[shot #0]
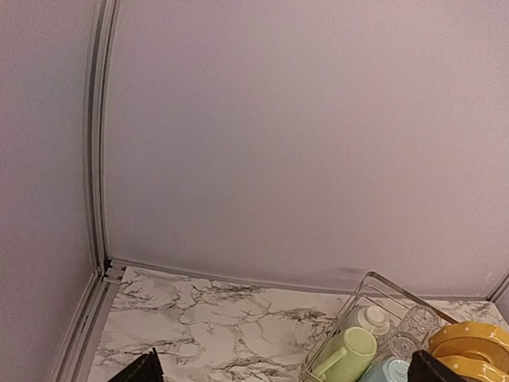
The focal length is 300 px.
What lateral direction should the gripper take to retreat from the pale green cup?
left
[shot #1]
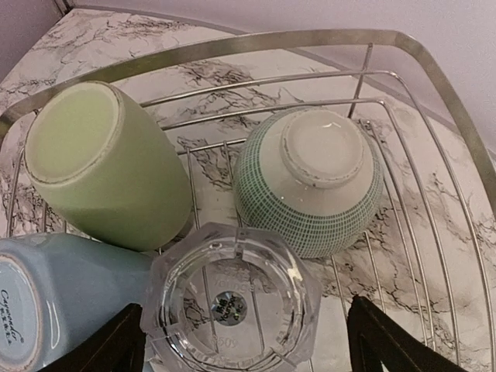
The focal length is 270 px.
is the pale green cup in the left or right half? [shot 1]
left
